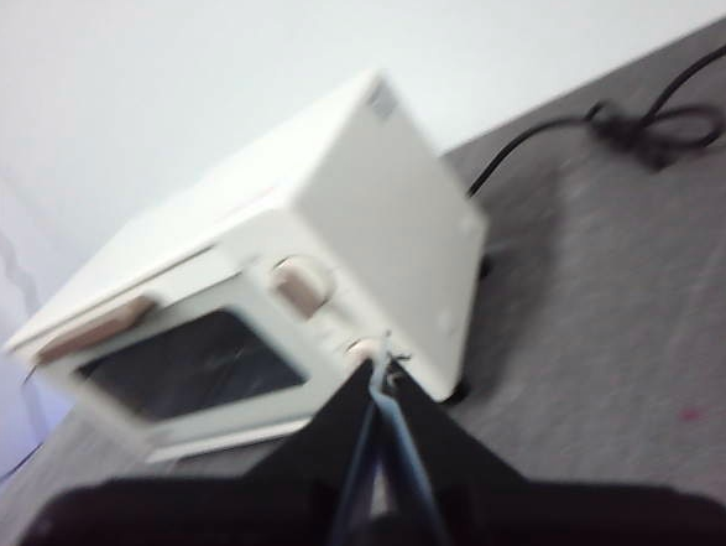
(1) depth of the spot at pixel [252, 26] relative to the spot at pixel [533, 411], how much more
[cm] Use a full sentence.
Solution: The camera's distance to the spot at pixel [252, 26] is greater than its distance to the spot at pixel [533, 411] by 39.7 centimetres.
(2) depth of the spot at pixel [104, 25] relative to the spot at pixel [438, 473], how much more
[cm] Use a full sentence.
Solution: The camera's distance to the spot at pixel [104, 25] is greater than its distance to the spot at pixel [438, 473] by 73.4 centimetres.
(3) depth of the spot at pixel [36, 250] relative to the spot at pixel [374, 232], how much more
[cm] Use a full sentence.
Solution: The camera's distance to the spot at pixel [36, 250] is greater than its distance to the spot at pixel [374, 232] by 85.4 centimetres.
(4) Tell me the distance from the camera to the spot at pixel [229, 146]. [cm] Use a full sentence.
Solution: The range from the camera to the spot at pixel [229, 146] is 89.6 centimetres.
(5) Between the spot at pixel [229, 146] and the spot at pixel [438, 473], how far is it, in cm? Use a full sentence.
Solution: Taking depth into account, the spot at pixel [438, 473] and the spot at pixel [229, 146] are 87.7 centimetres apart.
(6) Measure how far the spot at pixel [36, 250] and the spot at pixel [374, 232] are from each other. [cm] Use a full sentence.
Solution: A string stretched from the spot at pixel [36, 250] to the spot at pixel [374, 232] would measure 110.3 centimetres.
